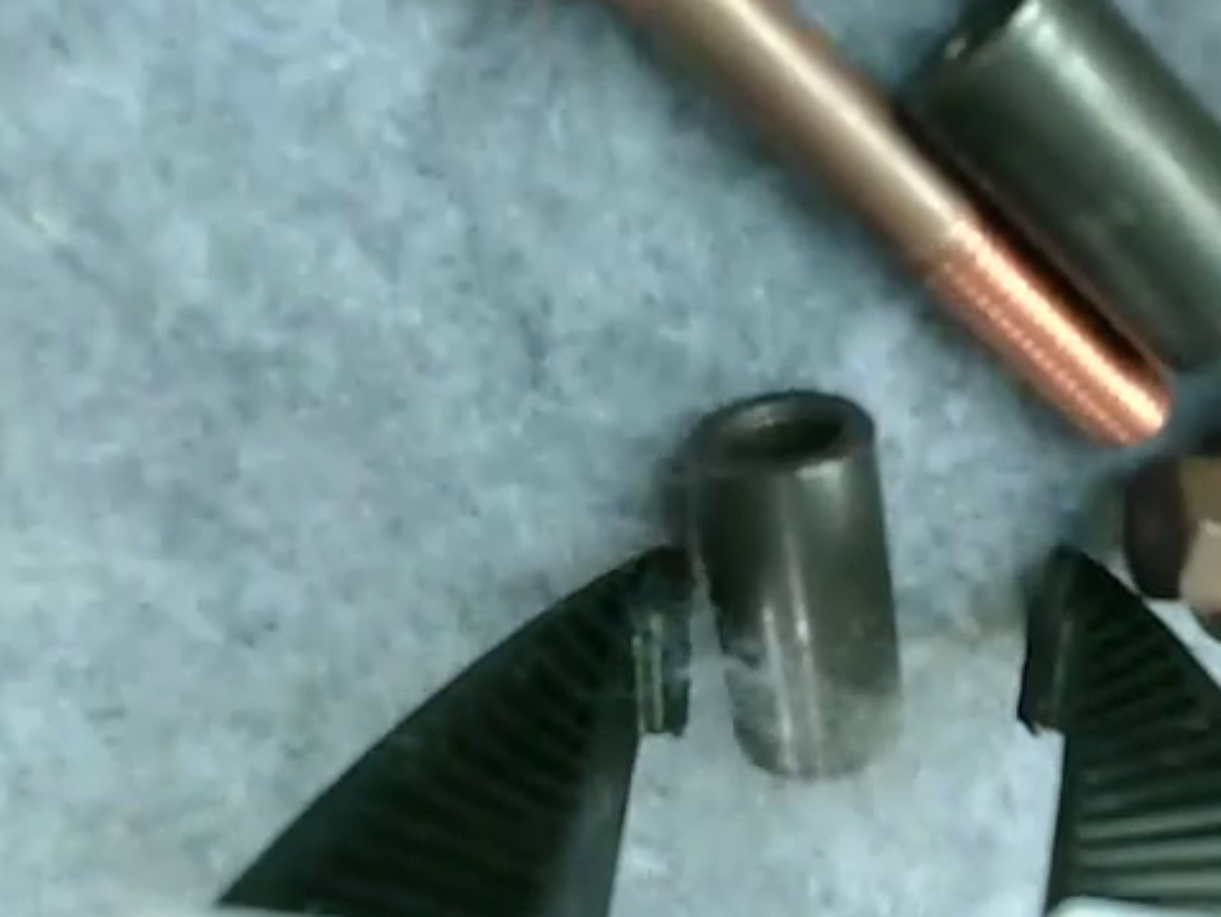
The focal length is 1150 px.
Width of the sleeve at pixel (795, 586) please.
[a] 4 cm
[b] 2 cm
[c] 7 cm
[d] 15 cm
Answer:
b
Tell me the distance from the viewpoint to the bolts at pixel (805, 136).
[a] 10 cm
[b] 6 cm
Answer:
a
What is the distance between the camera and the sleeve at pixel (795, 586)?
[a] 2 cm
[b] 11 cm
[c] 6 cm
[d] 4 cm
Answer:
b
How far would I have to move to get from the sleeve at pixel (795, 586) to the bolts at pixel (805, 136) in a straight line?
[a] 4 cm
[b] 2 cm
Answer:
a
